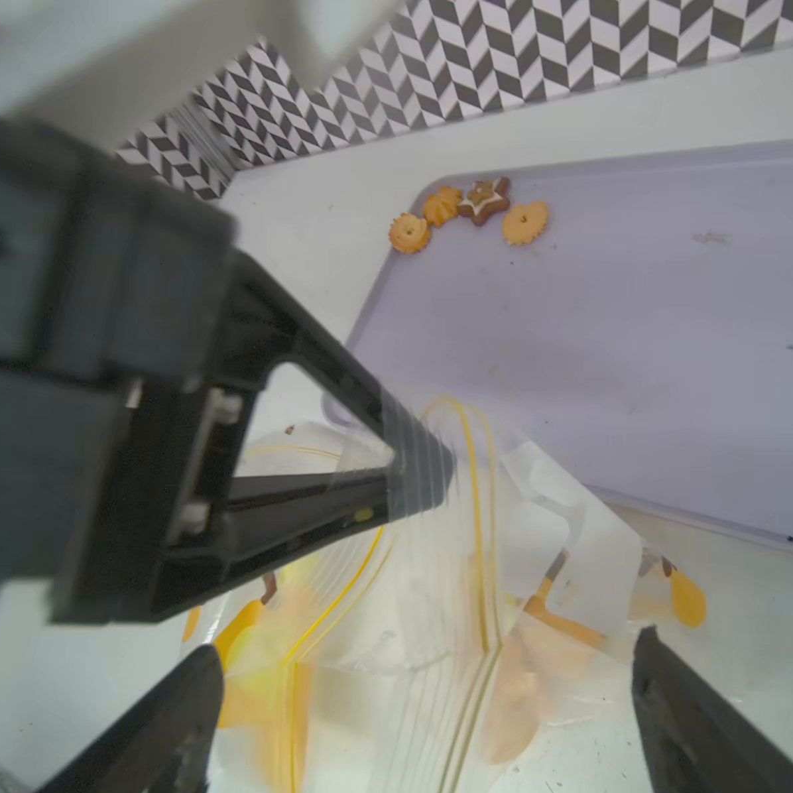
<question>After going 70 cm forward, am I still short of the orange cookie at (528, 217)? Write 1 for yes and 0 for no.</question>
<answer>0</answer>
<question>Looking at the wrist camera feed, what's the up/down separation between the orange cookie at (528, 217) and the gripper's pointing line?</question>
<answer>Shift 5 cm up to line up.</answer>
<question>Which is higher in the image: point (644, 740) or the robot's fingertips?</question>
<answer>The robot's fingertips are higher in the image.</answer>
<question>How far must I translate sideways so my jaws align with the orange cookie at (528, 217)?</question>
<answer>Something like 12 cm to the right.</answer>
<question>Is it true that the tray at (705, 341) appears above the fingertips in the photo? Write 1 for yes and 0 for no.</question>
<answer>1.</answer>
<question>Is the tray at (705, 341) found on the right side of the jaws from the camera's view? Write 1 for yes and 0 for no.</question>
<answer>1</answer>
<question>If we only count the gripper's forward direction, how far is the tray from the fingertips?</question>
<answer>Looks like 21 cm.</answer>
